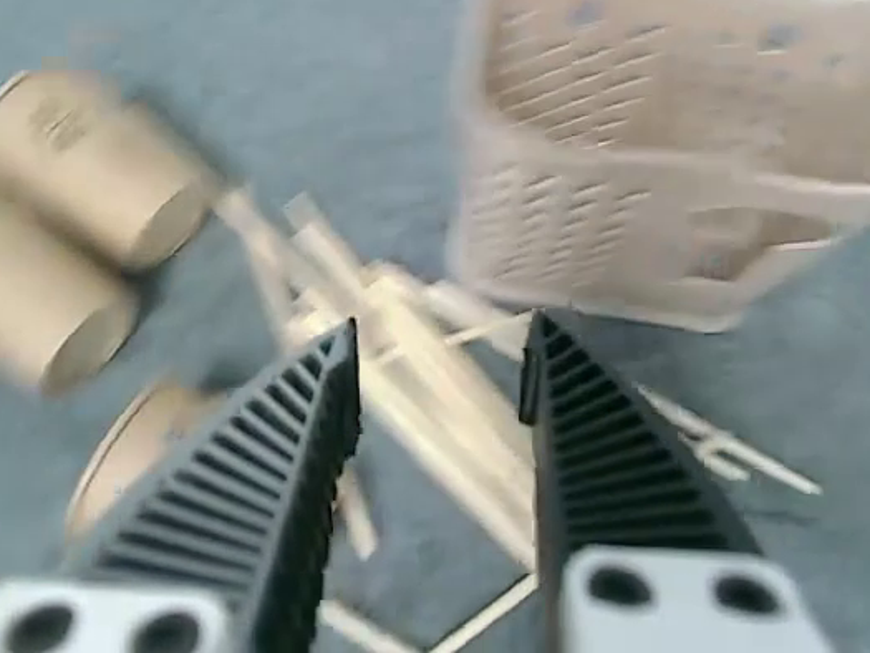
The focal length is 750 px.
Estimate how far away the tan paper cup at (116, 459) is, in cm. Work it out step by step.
True size ≈ 7.0 cm
Edges: (68, 506), (189, 390)
Size in pixels = √((189 - 68)² + (506 - 390)²) = 168 px
Distance = focal length · true size / size in pixels = 750 · 7.0 / 168 = 31.2 cm
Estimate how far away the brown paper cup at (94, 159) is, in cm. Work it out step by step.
True size ≈ 6.5 cm
Edges: (53, 223), (130, 107)
Size in pixels = √((130 - 53)² + (223 - 107)²) = 139 px
Distance = focal length · true size / size in pixels = 750 · 6.5 / 139 = 35.1 cm
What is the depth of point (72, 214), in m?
0.334
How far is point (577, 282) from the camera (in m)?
0.330
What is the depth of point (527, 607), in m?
0.311
